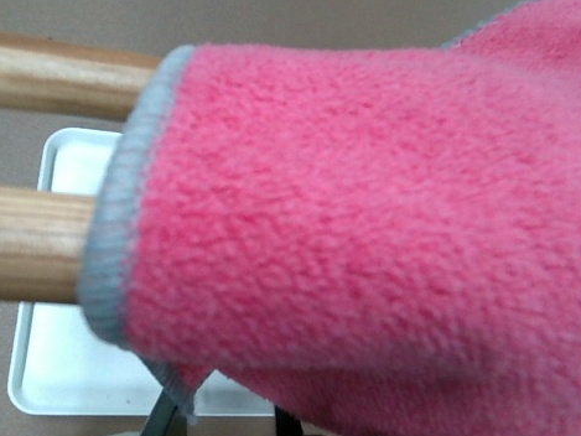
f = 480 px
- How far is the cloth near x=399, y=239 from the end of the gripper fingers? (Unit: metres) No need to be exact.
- The gap between the jaw tips and the cloth is about 0.12 metres.
